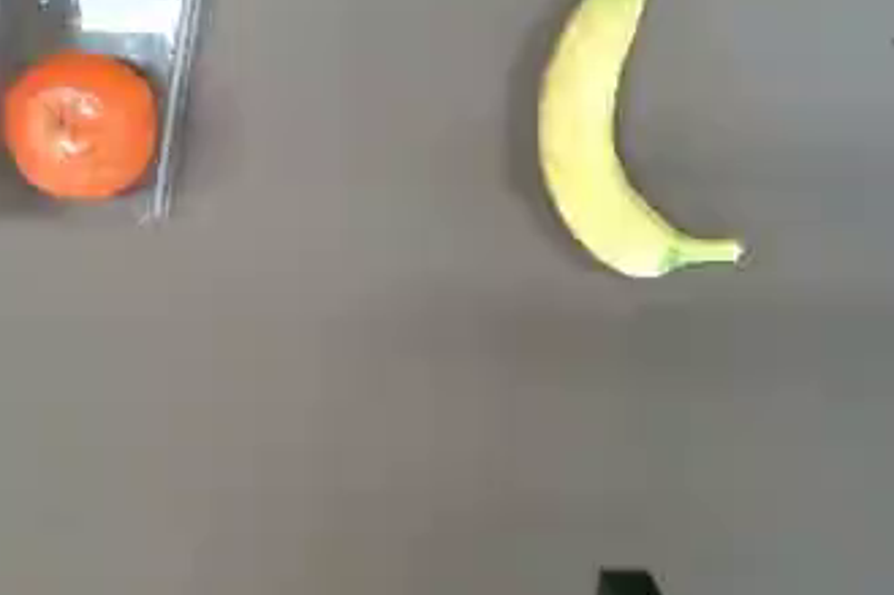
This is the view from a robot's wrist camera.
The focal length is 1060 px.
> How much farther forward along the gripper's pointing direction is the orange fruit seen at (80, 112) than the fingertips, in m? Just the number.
0.356
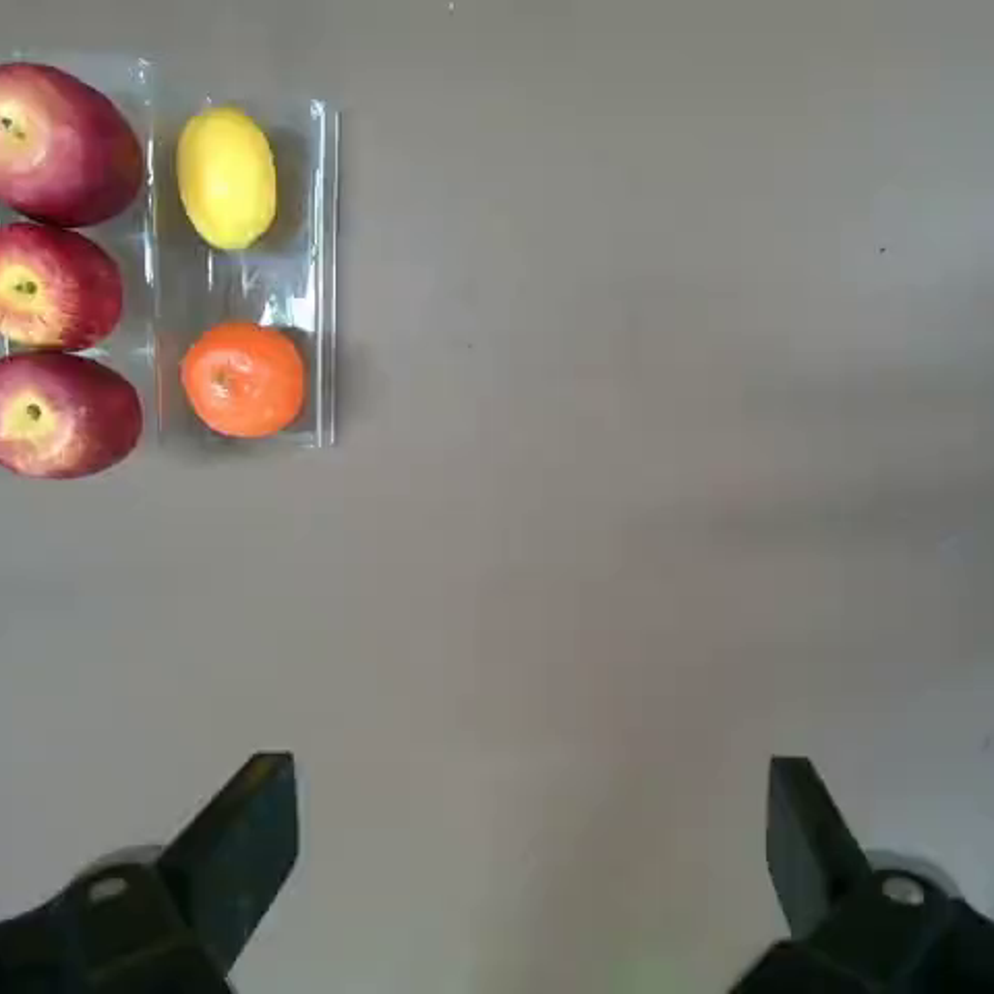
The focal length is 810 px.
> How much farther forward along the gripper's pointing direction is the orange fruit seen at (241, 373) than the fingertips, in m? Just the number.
0.348
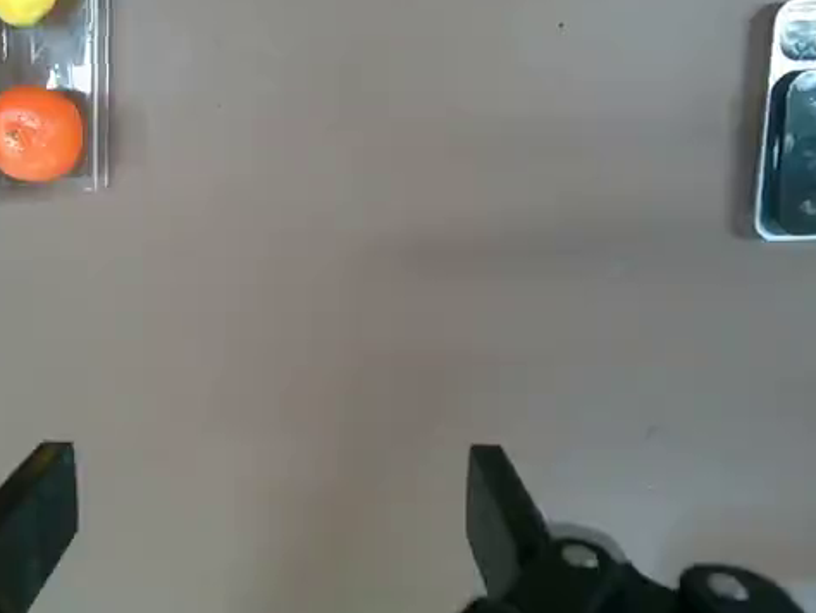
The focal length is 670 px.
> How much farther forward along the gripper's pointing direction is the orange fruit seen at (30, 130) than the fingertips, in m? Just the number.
0.350
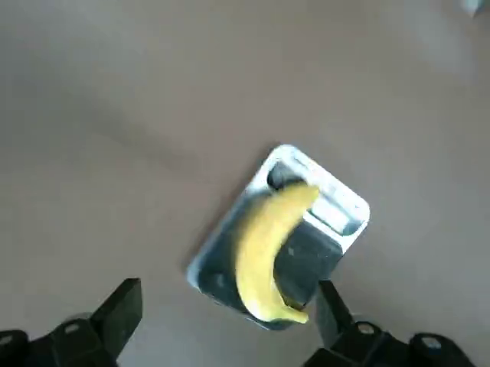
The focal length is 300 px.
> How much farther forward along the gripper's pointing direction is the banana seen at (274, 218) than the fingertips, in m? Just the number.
0.174
